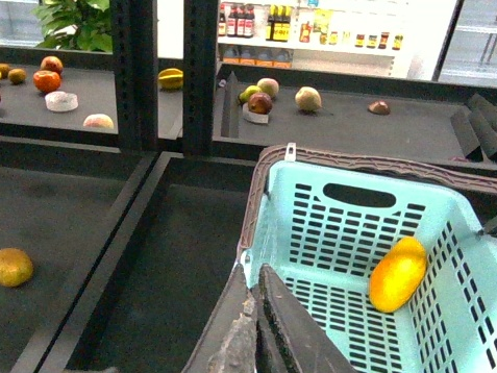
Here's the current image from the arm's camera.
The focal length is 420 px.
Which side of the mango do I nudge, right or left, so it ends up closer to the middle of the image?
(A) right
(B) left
(A)
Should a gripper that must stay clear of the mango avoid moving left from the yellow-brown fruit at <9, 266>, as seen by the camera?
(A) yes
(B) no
(B)
